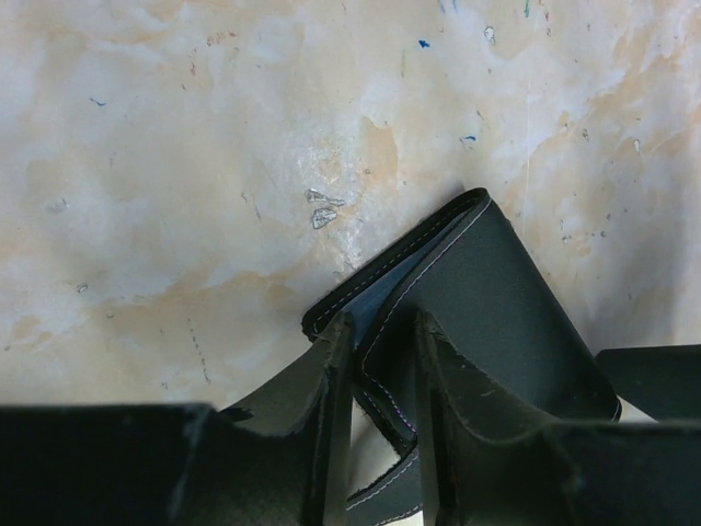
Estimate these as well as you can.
From the look of it, the spot at pixel <118, 278> is 0.13 meters from the camera.
Measured from the camera, the spot at pixel <521, 42> is 0.16 meters away.
Between the spot at pixel <66, 157> and the spot at pixel <309, 410>, the object deeper in the scene is the spot at pixel <66, 157>.
Depth comparison of the spot at pixel <43, 58> and the spot at pixel <151, 354>: the farther is the spot at pixel <151, 354>.
The estimated depth of the spot at pixel <70, 105> from the camera is 0.12 meters.
In the real scene, the spot at pixel <309, 410> and the spot at pixel <521, 42> are separated by 0.15 meters, point to point.
